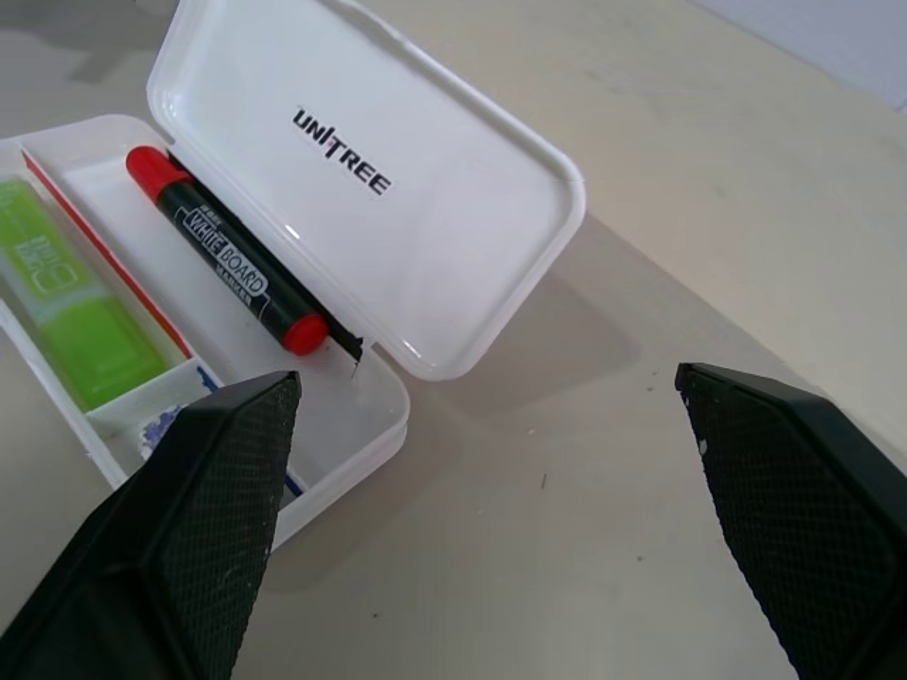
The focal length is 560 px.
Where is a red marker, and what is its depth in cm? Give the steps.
Pixel: (288, 318)
Edge pixels: (209, 263), (241, 234)
Apparent span = sqrt((241 - 209)^2 + (263 - 234)^2) = 43 px
Physical span ≈ 1.7 cm
Depth = focal length * physical span / apparent span = 560 * 1.7 / 43 = 22.1 cm
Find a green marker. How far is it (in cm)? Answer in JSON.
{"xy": [99, 353], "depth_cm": 19.1}
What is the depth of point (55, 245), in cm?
21.1
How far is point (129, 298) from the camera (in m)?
0.211
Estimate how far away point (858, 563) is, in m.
0.060
